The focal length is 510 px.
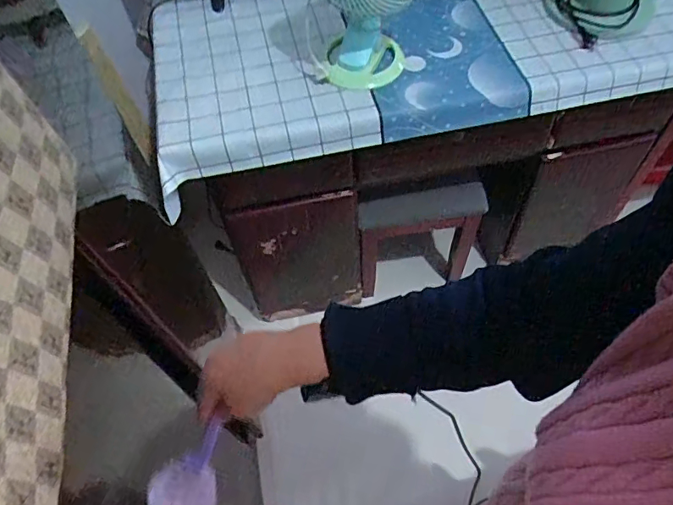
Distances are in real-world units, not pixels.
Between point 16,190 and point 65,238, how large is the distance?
0.037 meters

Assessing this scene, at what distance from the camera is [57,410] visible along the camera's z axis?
0.254m

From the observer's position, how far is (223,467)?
1.301 metres

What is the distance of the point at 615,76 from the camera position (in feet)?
3.480

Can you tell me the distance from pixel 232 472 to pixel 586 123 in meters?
1.222

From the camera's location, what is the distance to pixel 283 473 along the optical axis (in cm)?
135.1

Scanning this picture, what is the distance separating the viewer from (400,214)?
4.626 feet

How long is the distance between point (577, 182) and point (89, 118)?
123.0cm

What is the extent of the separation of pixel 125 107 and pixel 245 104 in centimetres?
79.4

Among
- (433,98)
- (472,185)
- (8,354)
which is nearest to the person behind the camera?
(8,354)

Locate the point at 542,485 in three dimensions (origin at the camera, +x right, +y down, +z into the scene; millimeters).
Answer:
(123, 140, 289)

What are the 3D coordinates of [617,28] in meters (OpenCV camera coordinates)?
(0.597, -0.474, 1.070)

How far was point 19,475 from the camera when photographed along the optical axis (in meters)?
0.216

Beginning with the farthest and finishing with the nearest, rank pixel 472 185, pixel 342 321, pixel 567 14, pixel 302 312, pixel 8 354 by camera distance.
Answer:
pixel 302 312 → pixel 472 185 → pixel 567 14 → pixel 342 321 → pixel 8 354

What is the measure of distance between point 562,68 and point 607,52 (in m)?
0.098

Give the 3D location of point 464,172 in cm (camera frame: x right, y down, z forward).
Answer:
(31.8, -19.8, 125.4)

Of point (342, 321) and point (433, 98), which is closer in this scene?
point (342, 321)

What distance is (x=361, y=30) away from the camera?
3.550 ft

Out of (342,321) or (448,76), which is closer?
(342,321)

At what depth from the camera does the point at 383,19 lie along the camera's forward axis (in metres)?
1.074

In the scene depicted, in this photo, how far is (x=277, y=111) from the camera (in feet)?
3.371

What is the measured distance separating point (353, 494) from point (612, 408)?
127.4cm

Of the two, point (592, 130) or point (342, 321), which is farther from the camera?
point (592, 130)
